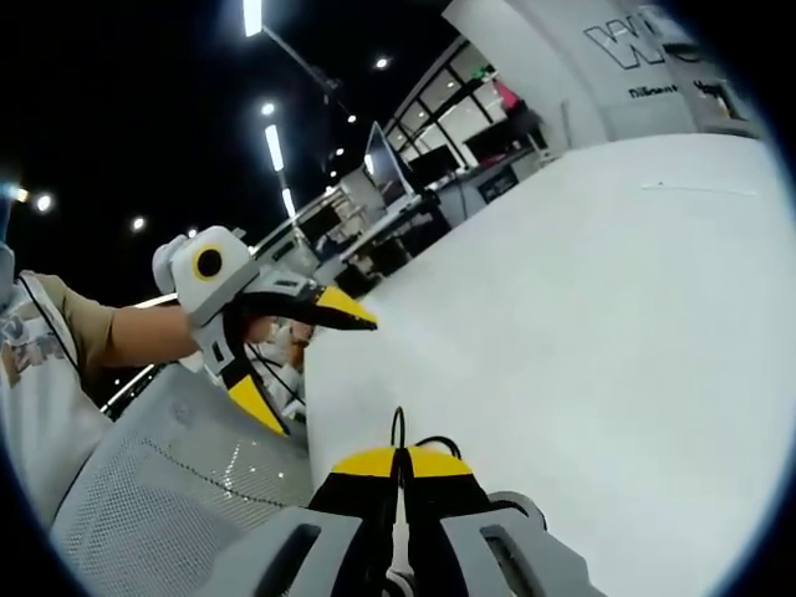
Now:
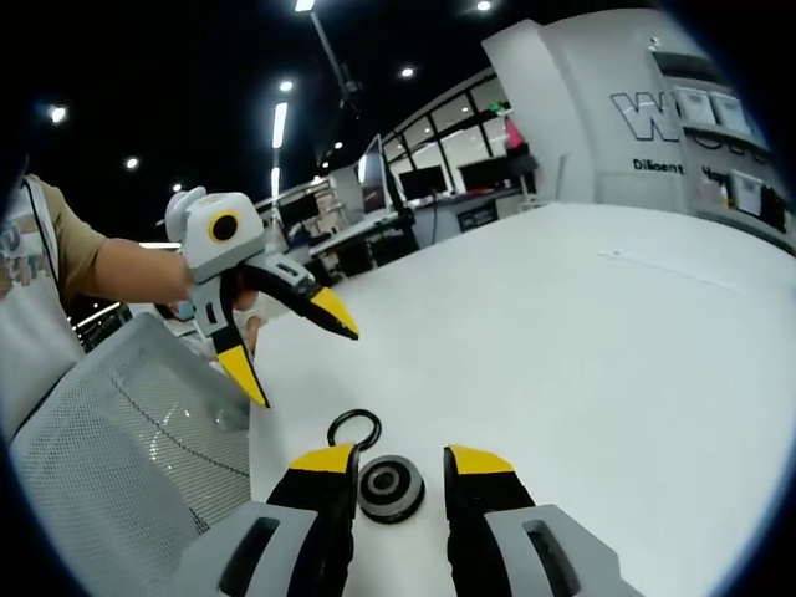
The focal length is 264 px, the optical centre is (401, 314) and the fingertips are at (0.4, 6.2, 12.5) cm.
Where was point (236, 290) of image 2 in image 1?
[245, 322]
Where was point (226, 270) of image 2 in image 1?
[226, 305]
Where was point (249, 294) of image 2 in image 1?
[258, 321]
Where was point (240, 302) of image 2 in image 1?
[252, 333]
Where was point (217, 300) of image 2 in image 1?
[221, 337]
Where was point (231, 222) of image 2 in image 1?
[215, 256]
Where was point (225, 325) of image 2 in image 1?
[232, 359]
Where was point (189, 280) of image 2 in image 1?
[192, 325]
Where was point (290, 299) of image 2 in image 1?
[298, 311]
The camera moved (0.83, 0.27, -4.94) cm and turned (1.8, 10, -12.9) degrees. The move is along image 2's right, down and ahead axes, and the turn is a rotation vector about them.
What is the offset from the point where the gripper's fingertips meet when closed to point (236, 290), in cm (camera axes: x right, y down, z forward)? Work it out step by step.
Match in image 1: (245, 322)
Lens distortion: too large to triangulate
Estimated depth ≈ 22.5 cm
Right of the camera ≈ -16.3 cm
Down from the camera ≈ -2.4 cm
From the fingertips = (right, down, depth) - fingertips = (-16.3, -2.4, 22.5) - (0.4, 6.2, 12.5) = (-16.7, -8.6, 10.0) cm
Between the fingers? no
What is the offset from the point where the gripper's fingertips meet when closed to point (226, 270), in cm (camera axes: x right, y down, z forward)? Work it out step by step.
Match in image 1: (226, 305)
Lens distortion: too large to triangulate
Estimated depth ≈ 19.6 cm
Right of the camera ≈ -15.5 cm
Down from the camera ≈ -4.0 cm
From the fingertips = (right, down, depth) - fingertips = (-15.5, -4.0, 19.6) - (0.4, 6.2, 12.5) = (-15.9, -10.2, 7.1) cm
Between the fingers? no
